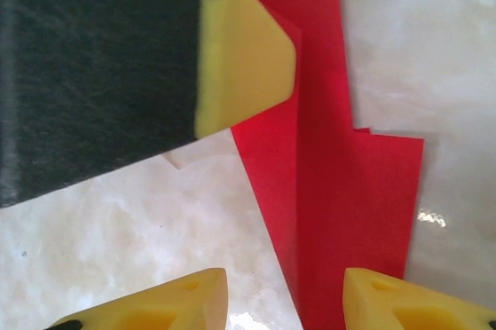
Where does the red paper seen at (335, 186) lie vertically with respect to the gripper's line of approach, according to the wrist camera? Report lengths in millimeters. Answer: Offset is 8mm up.
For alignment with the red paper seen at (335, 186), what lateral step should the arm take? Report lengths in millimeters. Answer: About 18mm right.
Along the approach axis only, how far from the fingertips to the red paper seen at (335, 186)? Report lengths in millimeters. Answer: I'd say 37mm.
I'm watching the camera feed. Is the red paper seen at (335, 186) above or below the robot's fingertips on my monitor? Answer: The red paper seen at (335, 186) appears above the robot's fingertips in the photo.
